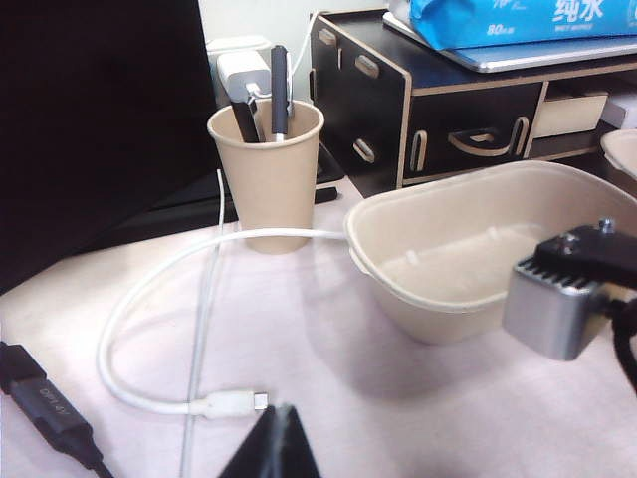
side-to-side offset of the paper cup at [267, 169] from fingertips 3.0cm to the left
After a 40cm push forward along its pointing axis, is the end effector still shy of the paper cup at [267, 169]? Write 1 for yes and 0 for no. 0
